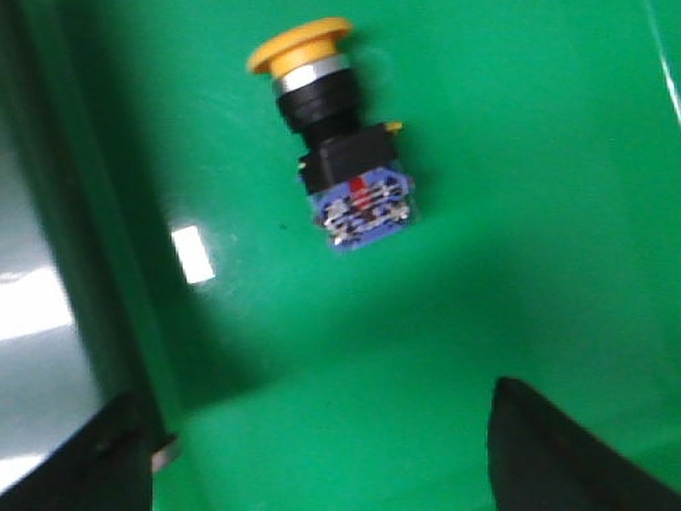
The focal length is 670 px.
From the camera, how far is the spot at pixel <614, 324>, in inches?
Around 10.9 inches
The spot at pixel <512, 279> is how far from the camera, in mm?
Around 275 millimetres
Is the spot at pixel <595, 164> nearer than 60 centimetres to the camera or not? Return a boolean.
True
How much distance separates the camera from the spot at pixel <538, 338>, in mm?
Around 276 millimetres
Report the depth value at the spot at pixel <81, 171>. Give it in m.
Around 0.228 metres
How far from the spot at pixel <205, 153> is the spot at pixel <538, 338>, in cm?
Around 15.4 centimetres
